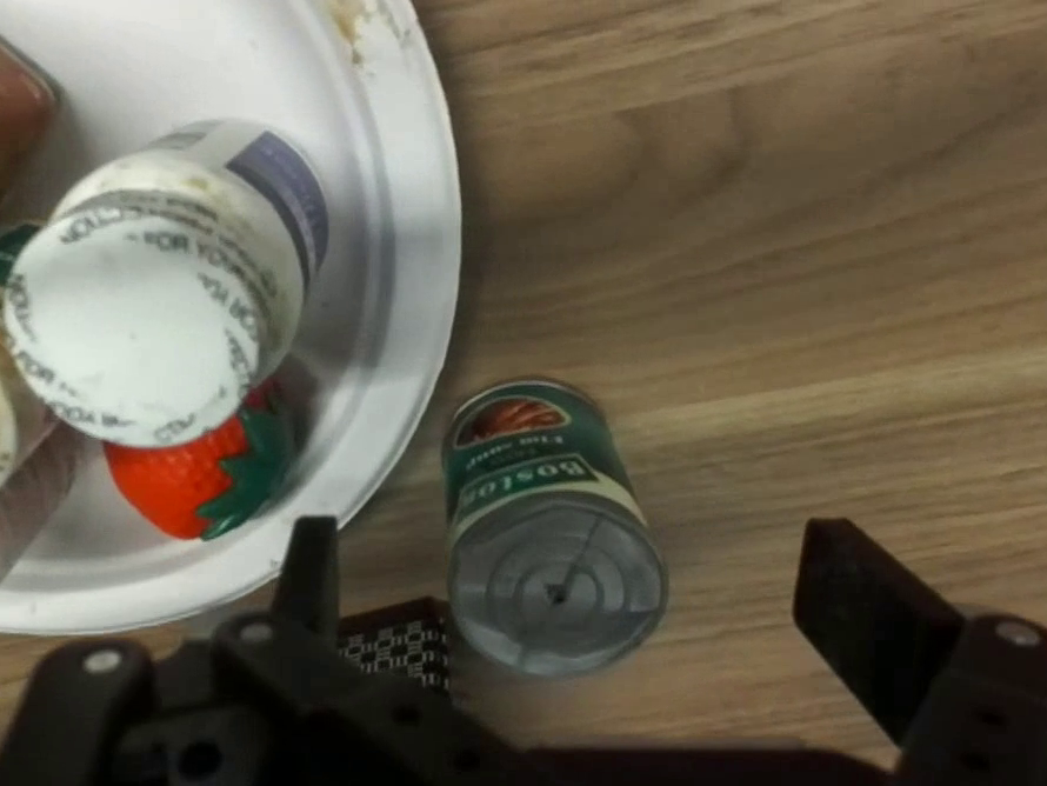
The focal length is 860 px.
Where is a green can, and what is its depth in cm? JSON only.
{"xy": [559, 568], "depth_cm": 17.5}
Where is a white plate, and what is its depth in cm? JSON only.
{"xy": [313, 66], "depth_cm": 18.5}
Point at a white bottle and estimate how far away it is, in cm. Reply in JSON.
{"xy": [166, 268], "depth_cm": 12.8}
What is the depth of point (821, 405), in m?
0.228
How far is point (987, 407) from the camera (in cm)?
22.8
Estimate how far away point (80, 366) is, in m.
0.135
